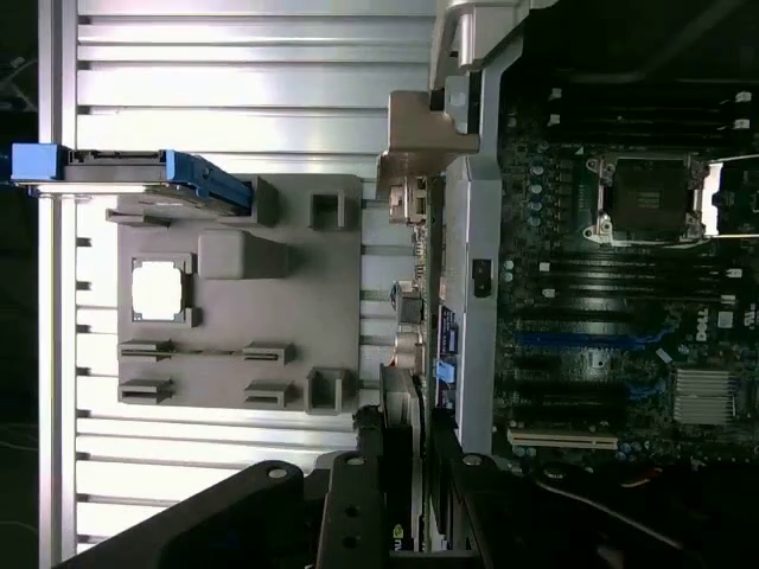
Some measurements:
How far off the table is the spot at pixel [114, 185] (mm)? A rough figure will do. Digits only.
158
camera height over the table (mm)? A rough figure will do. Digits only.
405
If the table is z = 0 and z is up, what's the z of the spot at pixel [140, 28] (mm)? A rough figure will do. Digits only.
0
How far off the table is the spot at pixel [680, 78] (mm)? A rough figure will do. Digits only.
19
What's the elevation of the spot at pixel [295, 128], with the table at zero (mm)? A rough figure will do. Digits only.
0
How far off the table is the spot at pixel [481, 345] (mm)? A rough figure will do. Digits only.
164
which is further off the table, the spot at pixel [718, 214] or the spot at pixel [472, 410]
spot at pixel [472, 410]
